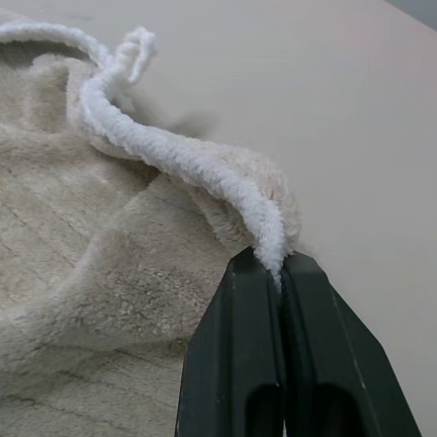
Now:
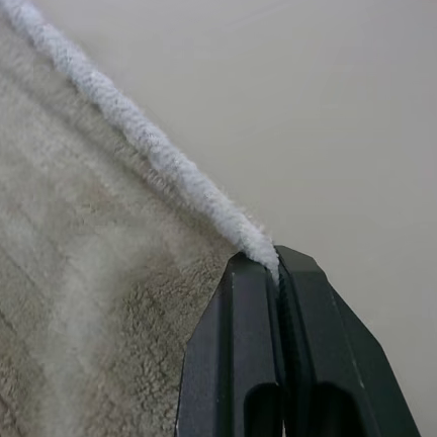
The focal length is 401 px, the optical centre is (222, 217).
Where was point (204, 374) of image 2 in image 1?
on the gripper
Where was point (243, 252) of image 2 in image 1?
on the gripper
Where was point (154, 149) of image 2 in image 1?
moved
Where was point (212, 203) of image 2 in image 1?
moved
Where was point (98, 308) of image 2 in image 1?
hidden
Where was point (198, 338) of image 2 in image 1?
on the gripper
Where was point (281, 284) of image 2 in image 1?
on the gripper
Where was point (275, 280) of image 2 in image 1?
on the gripper
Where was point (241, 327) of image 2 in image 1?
on the gripper
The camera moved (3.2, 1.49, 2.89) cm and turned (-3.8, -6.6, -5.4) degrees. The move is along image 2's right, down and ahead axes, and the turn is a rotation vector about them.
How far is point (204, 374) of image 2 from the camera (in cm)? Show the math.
Same point in image 1: it moves with the camera, so can't triangulate
Depth by eye ~ 6.0 cm
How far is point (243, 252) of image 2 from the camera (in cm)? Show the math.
Same point in image 1: it moves with the camera, so can't triangulate
Depth by eye ~ 8.7 cm
